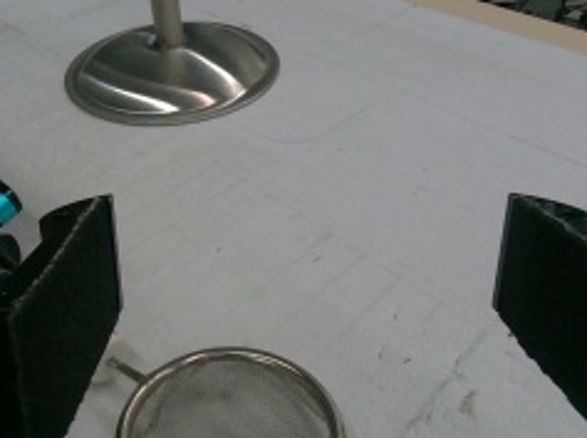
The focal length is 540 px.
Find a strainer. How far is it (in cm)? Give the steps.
Position in the image: (229, 426)
Edge pixels: (120, 426), (340, 426)
Apparent size = 340 - 120 = 220 px
True size ~ 7.4 cm
Distance from the camera = focal length * true size / apparent size = 540 * 7.4 / 220 = 18.2 cm
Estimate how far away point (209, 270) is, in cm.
23.7
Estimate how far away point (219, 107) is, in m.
0.330
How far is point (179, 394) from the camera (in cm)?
19.2
